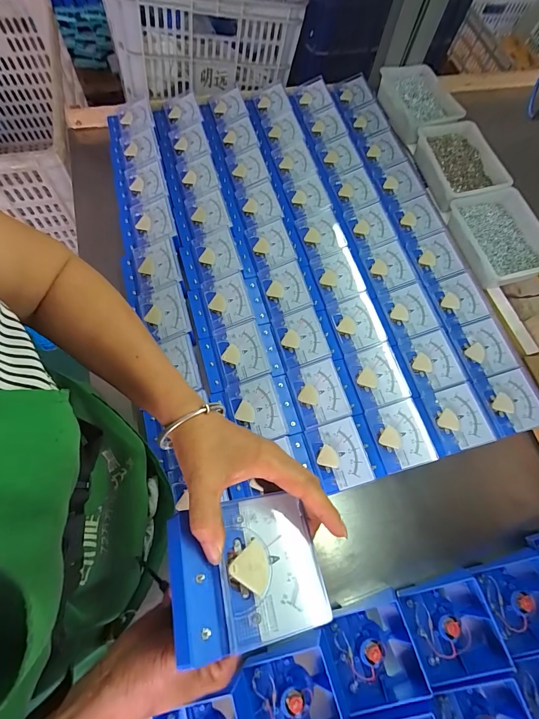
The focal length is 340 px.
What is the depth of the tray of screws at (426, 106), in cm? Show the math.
Edge pixels: (380, 69), (417, 137)
Real size ~ 16.2 cm
Size in pixels = sqrt((417 - 380)**2 + (137 - 69)**2) = 77 px
Distance = focal length * real size / size in pixels = 340 * 16.2 / 77 = 71.5 cm
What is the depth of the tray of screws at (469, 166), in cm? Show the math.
Edge pixels: (419, 130), (512, 185)
Real size ~ 20.7 cm
Size in pixels = sqrt((512 - 419)**2 + (185 - 130)**2) = 108 px
Distance = focal length * real size / size in pixels = 340 * 20.7 / 108 = 65.2 cm
